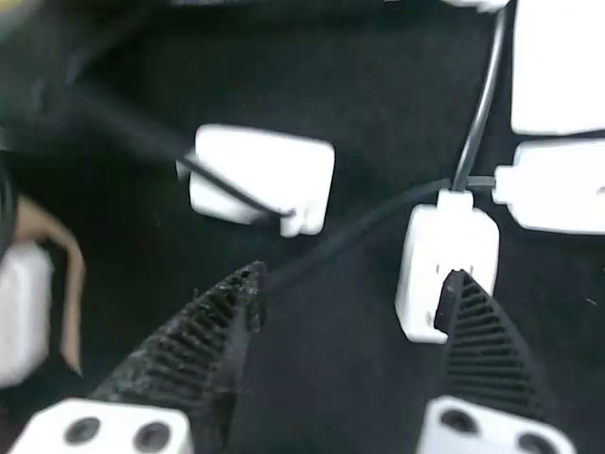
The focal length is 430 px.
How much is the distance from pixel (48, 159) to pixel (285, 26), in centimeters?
10.8

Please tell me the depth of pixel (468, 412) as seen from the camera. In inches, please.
3.0

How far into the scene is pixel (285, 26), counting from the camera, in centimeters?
15.3

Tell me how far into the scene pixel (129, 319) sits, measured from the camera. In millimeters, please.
192

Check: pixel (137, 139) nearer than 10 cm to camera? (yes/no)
No.

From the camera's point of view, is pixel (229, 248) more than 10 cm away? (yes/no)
Yes.

